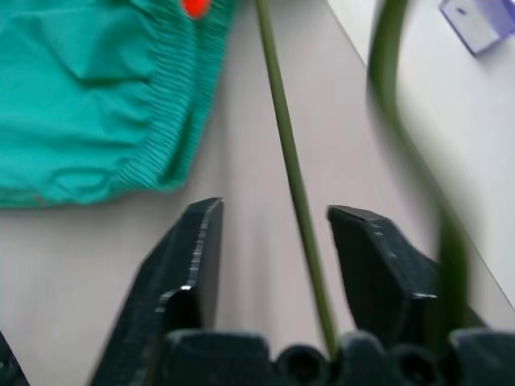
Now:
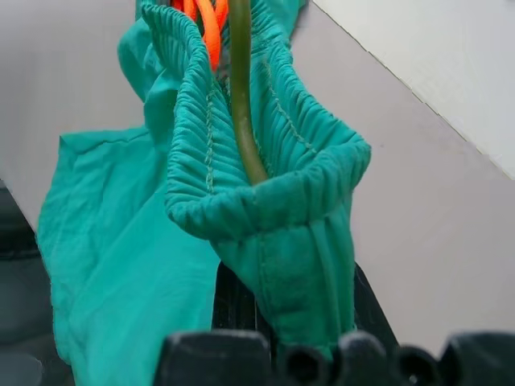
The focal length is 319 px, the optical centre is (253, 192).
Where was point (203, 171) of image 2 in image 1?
moved
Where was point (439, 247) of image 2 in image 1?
hidden
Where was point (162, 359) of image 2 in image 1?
on the gripper
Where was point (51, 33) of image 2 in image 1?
out of view
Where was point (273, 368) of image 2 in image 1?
on the gripper
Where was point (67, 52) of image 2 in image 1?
out of view
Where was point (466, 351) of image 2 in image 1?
on the gripper
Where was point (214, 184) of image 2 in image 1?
moved
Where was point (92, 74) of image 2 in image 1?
out of view
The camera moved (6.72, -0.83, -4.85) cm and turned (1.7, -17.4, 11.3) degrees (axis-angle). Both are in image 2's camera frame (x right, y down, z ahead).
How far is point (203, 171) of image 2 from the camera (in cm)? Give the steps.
Same point in image 1: it moved, so can't triangulate
Depth ≈ 8.4 cm
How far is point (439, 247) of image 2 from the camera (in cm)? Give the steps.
Same point in image 1: hidden, so can't triangulate
Depth ≈ 29.4 cm
